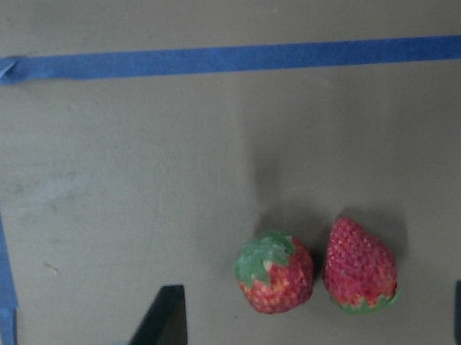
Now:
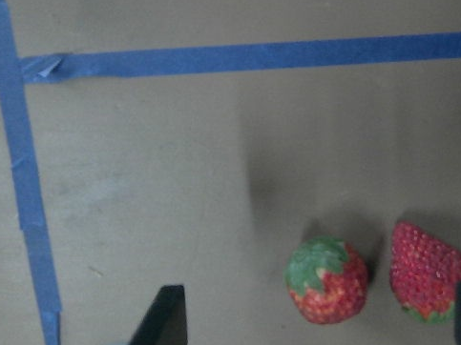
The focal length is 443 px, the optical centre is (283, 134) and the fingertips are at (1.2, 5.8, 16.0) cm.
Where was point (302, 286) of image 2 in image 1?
[250, 278]
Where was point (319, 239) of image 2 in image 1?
[267, 233]
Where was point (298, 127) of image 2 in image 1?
[248, 127]
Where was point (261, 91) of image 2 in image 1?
[212, 92]
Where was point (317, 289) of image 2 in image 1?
[263, 280]
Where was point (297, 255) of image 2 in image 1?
[246, 249]
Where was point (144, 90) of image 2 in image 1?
[98, 91]
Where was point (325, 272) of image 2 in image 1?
[272, 264]
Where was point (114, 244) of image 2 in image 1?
[69, 241]
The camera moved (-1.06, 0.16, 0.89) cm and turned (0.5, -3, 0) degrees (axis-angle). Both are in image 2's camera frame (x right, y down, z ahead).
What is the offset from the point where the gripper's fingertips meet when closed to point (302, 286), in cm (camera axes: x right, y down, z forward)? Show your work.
In image 1: (250, 278)
Lens distortion: small
Corrected for the turn = (250, 278) rotated by (-0.5, 3, 0) degrees = (273, 282)
Parallax in x = 273 − 302 = -29 px
Pixels from centre = 273 − 283 = -10 px
Depth = (focal length × move right − pixels from centre × move ahead) ÷ parallax = (443 × (-1.06) − (-10) × 0.89) ÷ (-29) = (-469.58 − (-8.9)) ÷ (-29) = -460.68 ÷ (-29) = 15.9 cm
Right of the camera = (x − centre x) × depth ÷ focal length = (302 − 283) × 15.9 ÷ 443 = 0.7 cm
Down from the camera = (y − centre y) × depth ÷ focal length = (286 − 134) × 15.9 ÷ 443 = 5.5 cm
Offset = (right, down, depth) − fingertips = (0.7, 5.5, 15.9) − (1.2, 5.8, 16.0) = (-0.5, -0.3, -0.1) cm
Would closing now pinch that exact spot? yes
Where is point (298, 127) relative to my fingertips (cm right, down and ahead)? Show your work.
In image 1: (248, 127)
Lens distortion: small
Corrected for the turn = (248, 127) rotated by (-0.5, 3, 0) degrees = (271, 131)
Parallax in x = 271 − 298 = -27 px
Pixels from centre = 271 − 283 = -12 px
Depth = (focal length × move right − pixels from centre × move ahead) ÷ parallax = (443 × (-1.06) − (-12) × 0.89) ÷ (-27) = (-469.58 − (-10.68)) ÷ (-27) = -458.9 ÷ (-27) = 17.0 cm
Right of the camera = (x − centre x) × depth ÷ focal length = (298 − 283) × 17.0 ÷ 443 = 0.6 cm
Down from the camera = (y − centre y) × depth ÷ focal length = (127 − 134) × 17.0 ÷ 443 = -0.3 cm
Offset = (right, down, depth) − fingertips = (0.6, -0.3, 17.0) − (1.2, 5.8, 16.0) = (-0.6, -6.1, 1.0) cm
Would closing now pinch that exact spot? no
